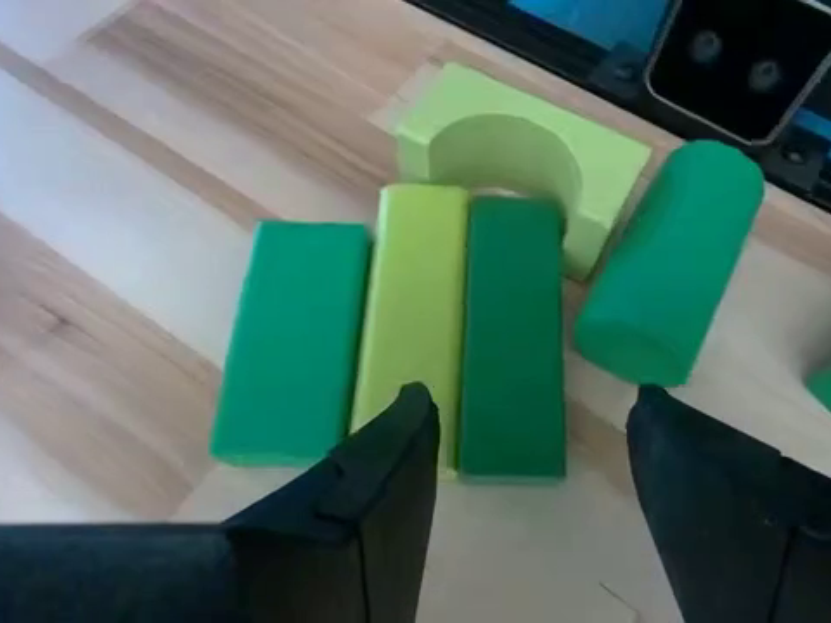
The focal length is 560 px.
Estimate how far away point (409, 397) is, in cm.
10.0
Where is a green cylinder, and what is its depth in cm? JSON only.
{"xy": [669, 260], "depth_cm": 13.2}
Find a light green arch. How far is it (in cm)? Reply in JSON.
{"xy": [518, 147], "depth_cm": 15.0}
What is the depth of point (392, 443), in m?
0.079
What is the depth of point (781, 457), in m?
0.074
